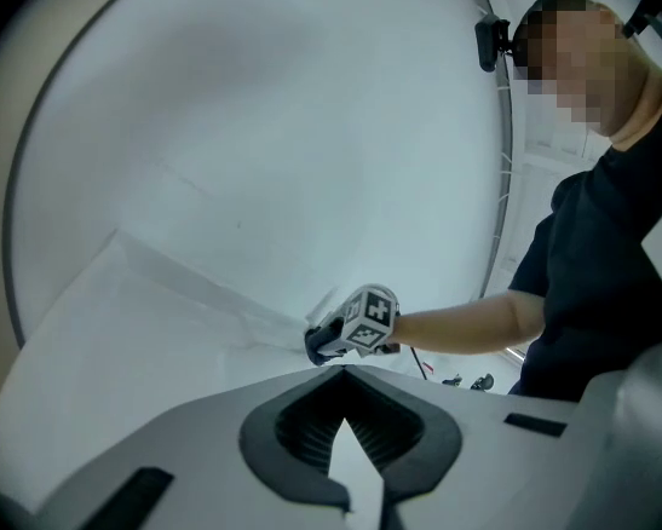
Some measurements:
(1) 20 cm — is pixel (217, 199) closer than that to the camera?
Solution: no
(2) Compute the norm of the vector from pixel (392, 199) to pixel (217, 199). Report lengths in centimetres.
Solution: 48.5 cm
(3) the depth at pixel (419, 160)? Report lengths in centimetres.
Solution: 55.9 cm
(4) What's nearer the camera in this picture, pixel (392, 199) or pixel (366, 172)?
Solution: pixel (366, 172)
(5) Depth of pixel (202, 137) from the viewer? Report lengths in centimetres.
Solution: 24.2 cm
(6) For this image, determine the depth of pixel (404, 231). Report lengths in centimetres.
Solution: 66.1 cm
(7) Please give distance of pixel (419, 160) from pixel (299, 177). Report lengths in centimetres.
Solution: 45.6 cm
